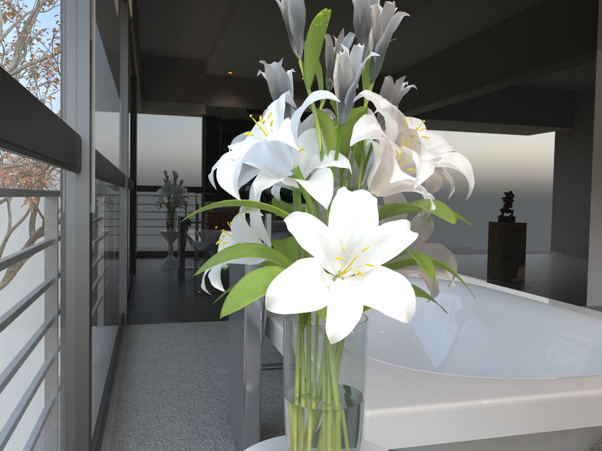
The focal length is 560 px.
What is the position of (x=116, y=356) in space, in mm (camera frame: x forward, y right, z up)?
(3008, -996, -705)

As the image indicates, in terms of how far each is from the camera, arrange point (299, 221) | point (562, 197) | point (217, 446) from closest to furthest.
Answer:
point (299, 221) → point (217, 446) → point (562, 197)

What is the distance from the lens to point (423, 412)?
45.9 inches

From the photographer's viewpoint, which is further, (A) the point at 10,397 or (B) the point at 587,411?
(B) the point at 587,411

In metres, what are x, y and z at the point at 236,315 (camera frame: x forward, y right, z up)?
(2.07, -0.24, -0.33)

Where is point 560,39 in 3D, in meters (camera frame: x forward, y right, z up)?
(4.85, 2.27, 1.63)

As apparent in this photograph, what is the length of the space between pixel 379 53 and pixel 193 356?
273 cm

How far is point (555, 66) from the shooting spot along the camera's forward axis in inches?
191

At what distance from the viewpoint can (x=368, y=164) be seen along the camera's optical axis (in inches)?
40.4

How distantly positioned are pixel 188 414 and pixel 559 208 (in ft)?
12.8

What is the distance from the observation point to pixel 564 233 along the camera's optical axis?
16.3 feet

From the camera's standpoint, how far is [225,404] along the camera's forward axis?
251cm

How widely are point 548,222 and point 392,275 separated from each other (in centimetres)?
465

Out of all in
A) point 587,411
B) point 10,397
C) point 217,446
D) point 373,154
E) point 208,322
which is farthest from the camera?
point 208,322

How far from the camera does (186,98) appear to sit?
13.3ft

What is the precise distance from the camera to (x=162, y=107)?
3998 millimetres

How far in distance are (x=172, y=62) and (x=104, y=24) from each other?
71 cm

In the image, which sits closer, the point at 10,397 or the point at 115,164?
the point at 10,397

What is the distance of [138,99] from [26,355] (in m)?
2.37

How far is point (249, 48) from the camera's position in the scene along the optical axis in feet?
13.6

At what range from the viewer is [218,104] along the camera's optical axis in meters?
4.10

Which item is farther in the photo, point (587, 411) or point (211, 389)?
point (211, 389)

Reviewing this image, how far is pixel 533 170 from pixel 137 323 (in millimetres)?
3525
